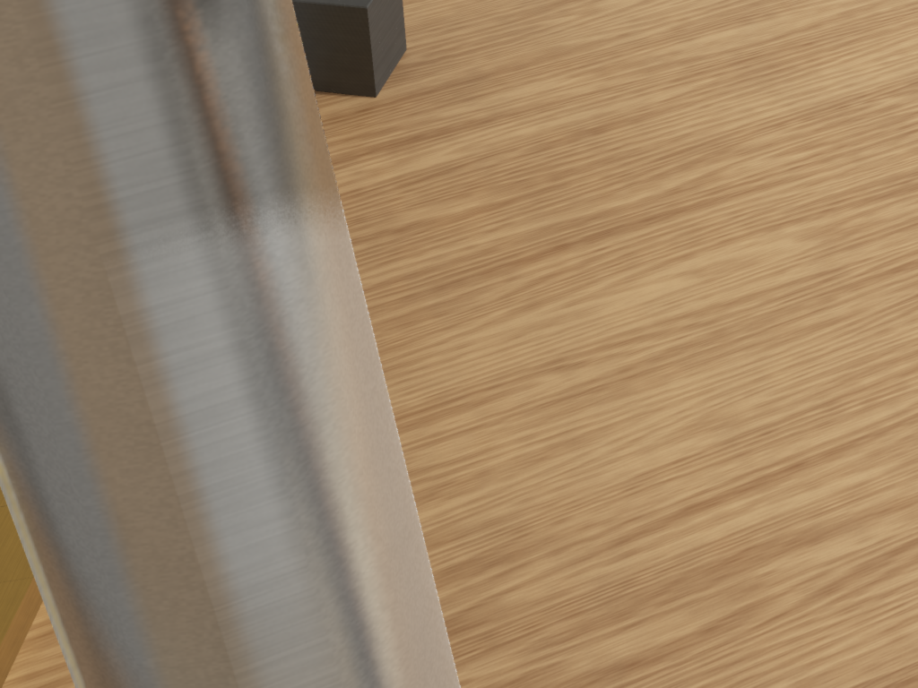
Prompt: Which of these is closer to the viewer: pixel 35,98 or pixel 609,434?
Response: Pixel 35,98, I think.

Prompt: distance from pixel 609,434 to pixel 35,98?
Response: About 0.423 m apart.

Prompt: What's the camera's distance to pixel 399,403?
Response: Maybe 0.594 m.

